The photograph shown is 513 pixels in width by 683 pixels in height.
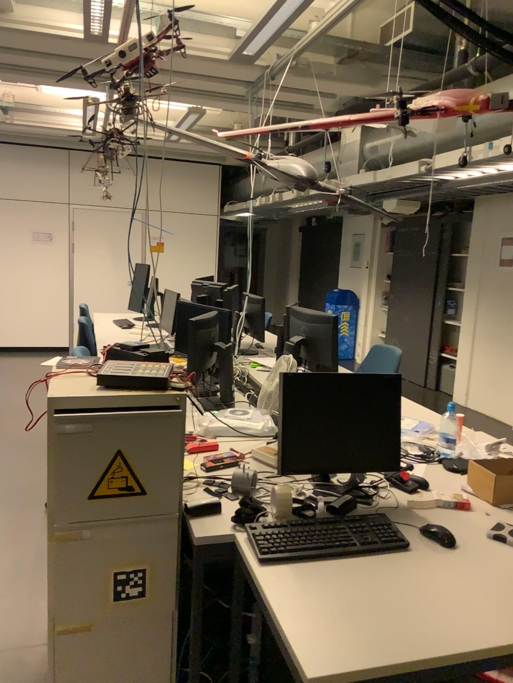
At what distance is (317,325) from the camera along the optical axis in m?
3.16

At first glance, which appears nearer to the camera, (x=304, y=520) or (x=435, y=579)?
(x=435, y=579)

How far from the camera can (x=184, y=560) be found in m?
1.92

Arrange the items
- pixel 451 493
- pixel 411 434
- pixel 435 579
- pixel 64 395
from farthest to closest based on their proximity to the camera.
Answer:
pixel 411 434 > pixel 451 493 > pixel 64 395 > pixel 435 579

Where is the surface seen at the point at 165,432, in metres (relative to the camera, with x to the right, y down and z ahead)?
(-0.27, 0.30, 1.74)

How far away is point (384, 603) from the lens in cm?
137

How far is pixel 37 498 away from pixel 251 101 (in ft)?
10.1

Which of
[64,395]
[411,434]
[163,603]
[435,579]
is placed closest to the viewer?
[435,579]

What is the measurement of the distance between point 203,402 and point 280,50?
2.35 meters

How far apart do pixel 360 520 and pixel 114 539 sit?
29.8 inches

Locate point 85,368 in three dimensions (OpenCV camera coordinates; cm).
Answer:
(-58, 12, 193)

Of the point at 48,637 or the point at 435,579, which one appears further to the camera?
the point at 48,637

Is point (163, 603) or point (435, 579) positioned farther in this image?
point (163, 603)

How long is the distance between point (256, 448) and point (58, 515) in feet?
2.90

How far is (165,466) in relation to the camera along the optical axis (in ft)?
5.79

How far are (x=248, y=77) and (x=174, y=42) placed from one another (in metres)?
1.62

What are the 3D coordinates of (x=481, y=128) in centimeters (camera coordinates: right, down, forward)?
(131, -120, 331)

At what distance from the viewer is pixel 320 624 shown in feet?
4.16

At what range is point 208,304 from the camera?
389 cm

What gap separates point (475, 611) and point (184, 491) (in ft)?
3.17

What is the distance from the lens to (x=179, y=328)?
313 centimetres

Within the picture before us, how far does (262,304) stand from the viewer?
186 inches

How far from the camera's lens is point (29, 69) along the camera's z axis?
408 centimetres
